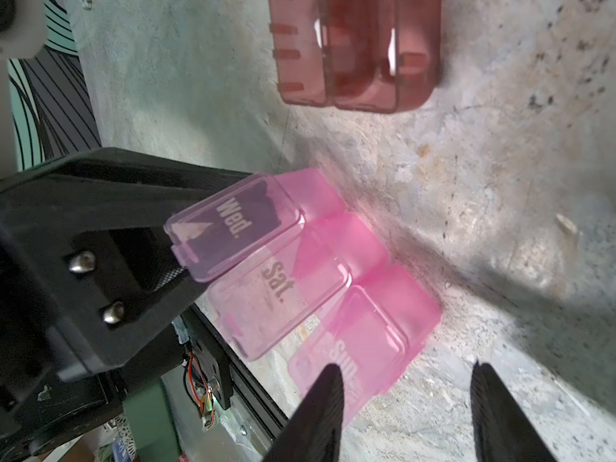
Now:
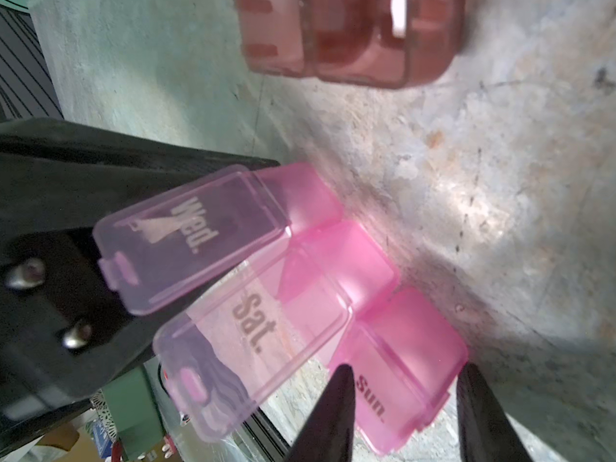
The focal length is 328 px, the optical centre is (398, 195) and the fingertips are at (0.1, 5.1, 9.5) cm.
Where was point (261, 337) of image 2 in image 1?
[283, 291]
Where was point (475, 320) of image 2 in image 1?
[460, 293]
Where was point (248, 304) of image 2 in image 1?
[274, 268]
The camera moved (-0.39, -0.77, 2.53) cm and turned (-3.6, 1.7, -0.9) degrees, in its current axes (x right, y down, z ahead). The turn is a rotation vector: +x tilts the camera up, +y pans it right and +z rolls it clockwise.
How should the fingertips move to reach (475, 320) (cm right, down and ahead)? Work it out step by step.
In image 1: (460, 293)
Lens distortion: small
With the camera's turn undone = (460, 293) rotated by (3.6, -1.7, 0.9) degrees = (448, 271)
Shift in y = 271 − 320 = -49 px
Pixels from centre = 271 − 195 = 76 px
Depth = (focal length × move down − pixels from centre × move ahead) / shift = (328 × (-0.77) − 76 × 2.53) / (-49) = (-252.56 − 192.28) / (-49) = -444.84 / (-49) = 9.1 cm
Right of the camera ≈ 2.1 cm
Down from the camera ≈ 3.2 cm
From the fingertips = (right, down, depth) − fingertips = (2.1, 3.2, 9.1) − (0.1, 5.1, 9.5) = (2.0, -1.9, -0.4) cm
Would closing now pinch that exact spot? no
